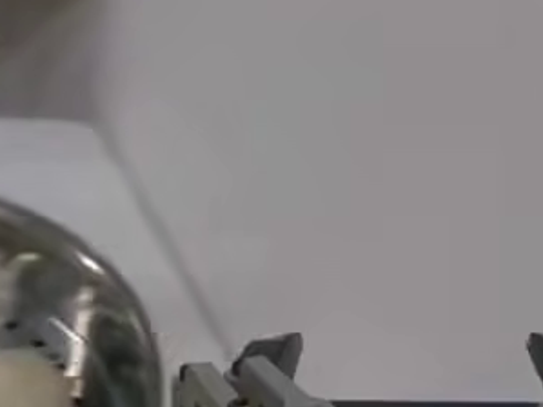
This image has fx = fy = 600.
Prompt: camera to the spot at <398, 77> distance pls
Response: 47.1 centimetres

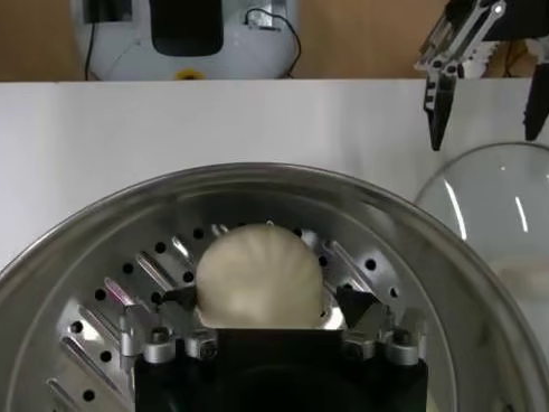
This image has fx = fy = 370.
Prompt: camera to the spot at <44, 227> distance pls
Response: 34.3 centimetres

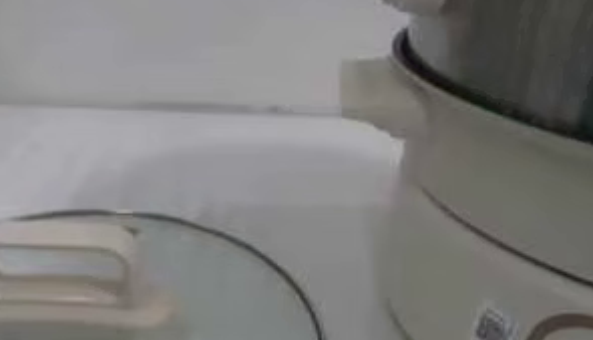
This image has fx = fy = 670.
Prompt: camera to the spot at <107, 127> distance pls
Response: 64.4 centimetres

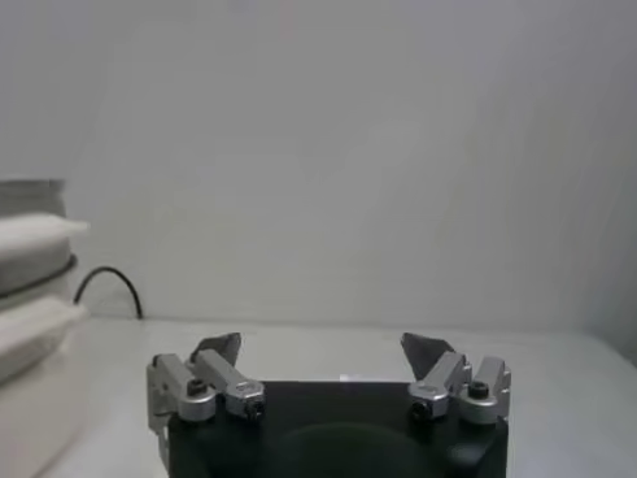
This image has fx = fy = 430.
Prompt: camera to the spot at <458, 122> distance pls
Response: 54.0 centimetres

